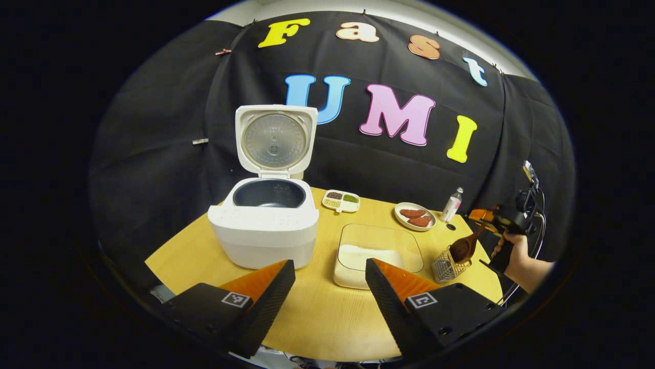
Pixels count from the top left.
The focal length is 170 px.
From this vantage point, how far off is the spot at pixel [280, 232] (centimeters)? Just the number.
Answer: 25
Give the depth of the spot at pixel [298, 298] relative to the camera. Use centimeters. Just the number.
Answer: 28
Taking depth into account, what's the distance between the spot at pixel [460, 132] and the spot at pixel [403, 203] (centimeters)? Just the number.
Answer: 54
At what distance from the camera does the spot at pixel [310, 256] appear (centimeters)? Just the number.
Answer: 34
